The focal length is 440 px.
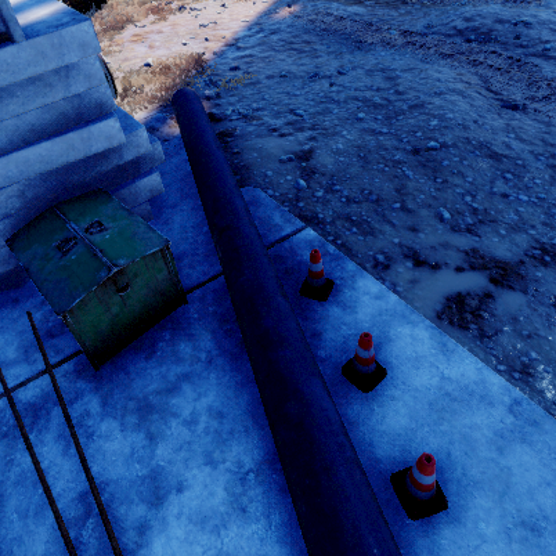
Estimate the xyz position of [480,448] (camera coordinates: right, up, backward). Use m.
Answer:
(1.32, -1.10, -3.38)

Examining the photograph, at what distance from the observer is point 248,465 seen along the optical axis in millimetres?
3364

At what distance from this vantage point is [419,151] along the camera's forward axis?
561 centimetres

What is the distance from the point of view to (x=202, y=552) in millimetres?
3032

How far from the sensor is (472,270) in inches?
174

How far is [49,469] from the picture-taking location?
3392 millimetres

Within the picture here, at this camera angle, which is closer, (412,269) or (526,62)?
(412,269)

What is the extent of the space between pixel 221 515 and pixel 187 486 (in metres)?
0.31

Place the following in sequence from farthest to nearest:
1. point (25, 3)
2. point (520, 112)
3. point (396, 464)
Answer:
point (520, 112) → point (25, 3) → point (396, 464)

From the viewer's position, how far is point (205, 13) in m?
11.2

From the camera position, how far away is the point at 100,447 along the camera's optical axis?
11.4ft

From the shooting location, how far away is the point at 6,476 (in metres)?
3.37

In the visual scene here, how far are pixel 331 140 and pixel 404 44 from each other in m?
3.39

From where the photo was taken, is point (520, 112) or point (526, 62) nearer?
point (520, 112)

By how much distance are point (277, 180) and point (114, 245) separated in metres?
2.57

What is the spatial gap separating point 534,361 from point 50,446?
380 cm

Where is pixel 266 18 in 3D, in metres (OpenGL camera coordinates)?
(-0.28, 6.36, -10.08)

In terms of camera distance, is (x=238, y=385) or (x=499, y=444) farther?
(x=238, y=385)

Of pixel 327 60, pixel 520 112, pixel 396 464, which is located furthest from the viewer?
pixel 327 60

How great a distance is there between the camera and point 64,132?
3956 millimetres

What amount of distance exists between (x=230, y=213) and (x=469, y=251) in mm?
2358

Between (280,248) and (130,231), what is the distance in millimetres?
1639

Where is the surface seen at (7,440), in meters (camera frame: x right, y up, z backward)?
(-2.20, -1.30, -3.55)
